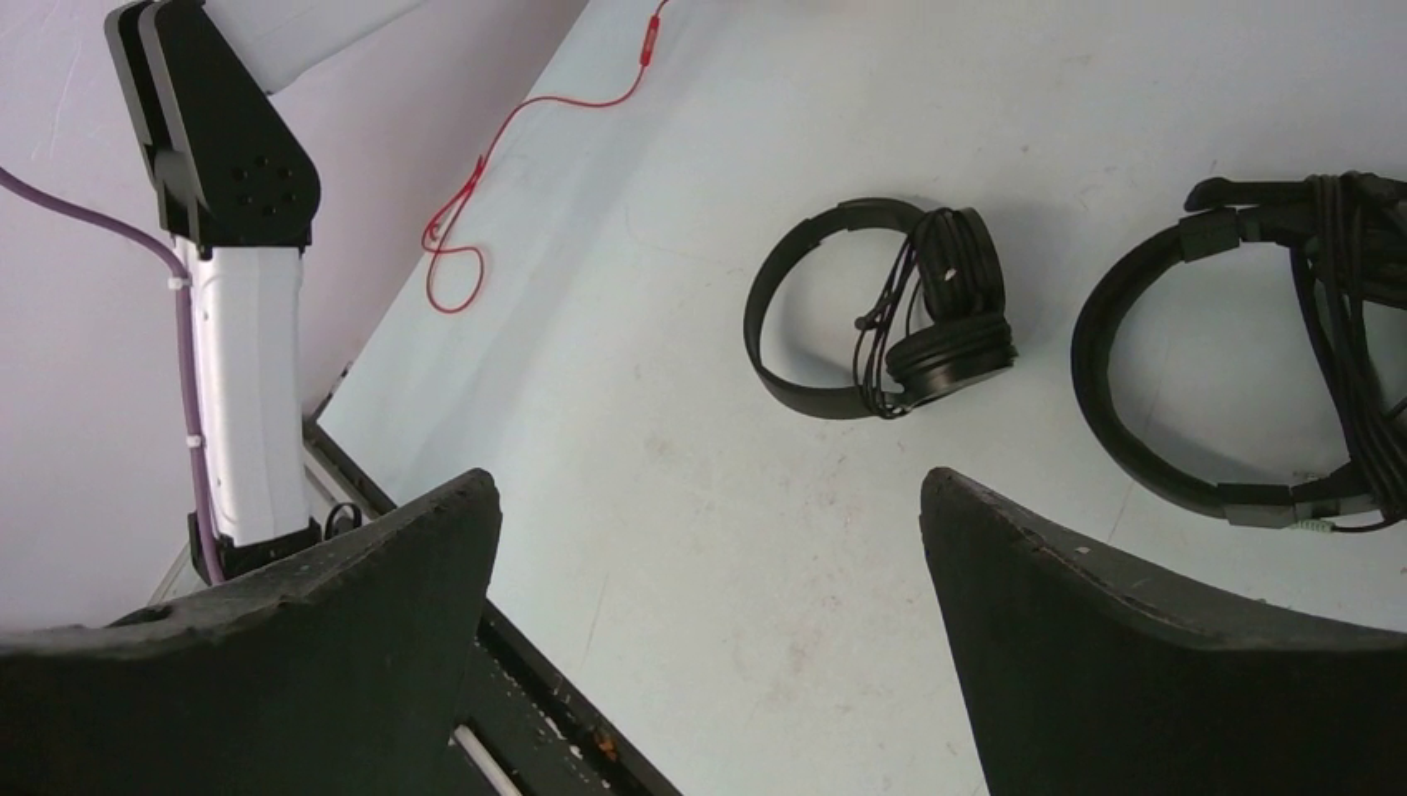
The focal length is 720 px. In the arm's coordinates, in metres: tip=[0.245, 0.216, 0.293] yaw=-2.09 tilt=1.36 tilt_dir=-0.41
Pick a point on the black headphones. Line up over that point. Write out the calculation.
Black headphones: at (954, 352)
Where the gripper would land: (971, 636)
Error right in the image ≈ 0.024 m, after correcting for the viewing angle (in raw pixels, the point is left of the landing spot)
Error up in the image ≈ 0.135 m
Image right, in the arm's axes = (cos(yaw), sin(yaw)) = (cos(-2.09), sin(-2.09)) = (-0.496, -0.868)
Image up, in the arm's axes = (-sin(yaw), cos(yaw)) = (0.868, -0.496)
Move = error right × image right + error up × image up = 0.024 × (-0.496, -0.868) + 0.135 × (0.868, -0.496) = (0.105, -0.088) m
New position = tip + move = (0.245, 0.216) + (0.105, -0.088) = (0.350, 0.128) m
Distance to move = √(0.105² + (-0.088)²) = 0.137 m
Lined up before moving (within 0.02 m)? 0.137 ≥ 0.02, so no
